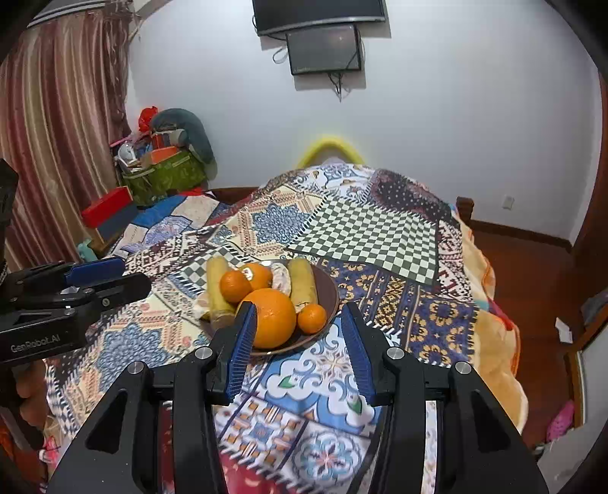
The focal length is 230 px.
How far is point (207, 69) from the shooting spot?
1.173 m

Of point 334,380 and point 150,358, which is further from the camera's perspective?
point 150,358

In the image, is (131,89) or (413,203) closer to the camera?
(413,203)

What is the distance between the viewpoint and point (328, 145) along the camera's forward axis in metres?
1.317

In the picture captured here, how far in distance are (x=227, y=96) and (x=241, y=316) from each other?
1.661 meters

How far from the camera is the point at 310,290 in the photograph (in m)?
0.296

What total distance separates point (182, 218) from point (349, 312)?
3.309 ft

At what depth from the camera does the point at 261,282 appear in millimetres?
288

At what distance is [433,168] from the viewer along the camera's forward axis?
1194 mm

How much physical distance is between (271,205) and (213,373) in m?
0.494

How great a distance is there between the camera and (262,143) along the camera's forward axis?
1.452 m

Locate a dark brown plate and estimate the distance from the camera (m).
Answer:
(329, 293), 0.312 m

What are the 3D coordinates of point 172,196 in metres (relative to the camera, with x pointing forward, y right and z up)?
(1.082, -0.651, 0.290)

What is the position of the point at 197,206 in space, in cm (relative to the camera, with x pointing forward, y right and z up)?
(99.2, -45.6, 20.7)

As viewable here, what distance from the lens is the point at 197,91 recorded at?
4.248ft

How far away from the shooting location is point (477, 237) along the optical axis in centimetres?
125.3

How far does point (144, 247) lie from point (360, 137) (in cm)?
125.7

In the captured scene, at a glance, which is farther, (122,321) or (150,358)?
(122,321)
